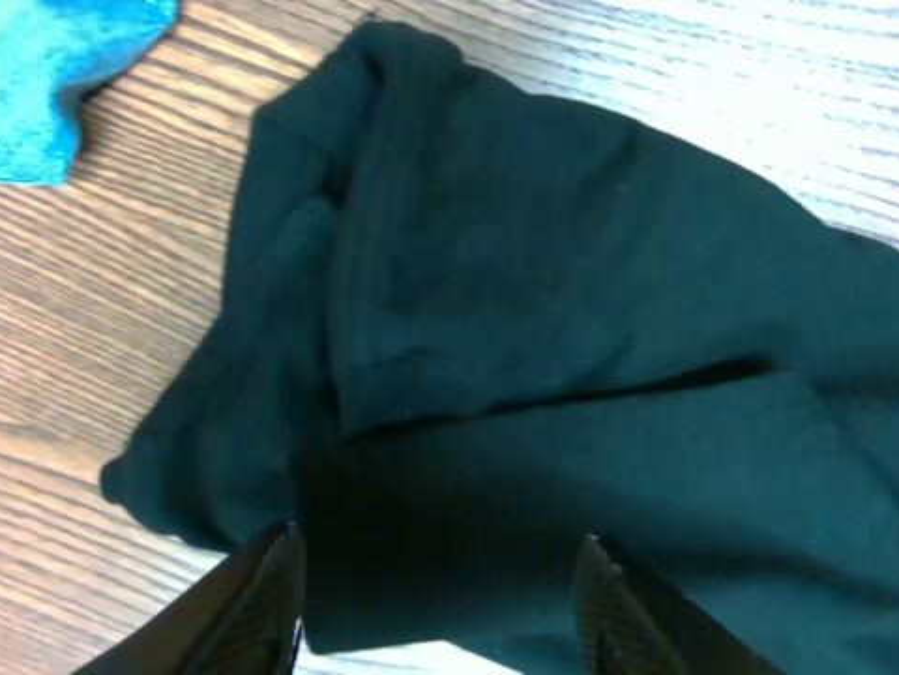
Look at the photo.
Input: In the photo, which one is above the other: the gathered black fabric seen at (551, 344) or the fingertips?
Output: the gathered black fabric seen at (551, 344)
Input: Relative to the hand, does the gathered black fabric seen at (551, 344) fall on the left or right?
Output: right
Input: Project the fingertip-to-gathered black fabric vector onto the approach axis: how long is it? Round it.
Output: 10 cm
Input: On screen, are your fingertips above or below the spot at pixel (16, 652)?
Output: above
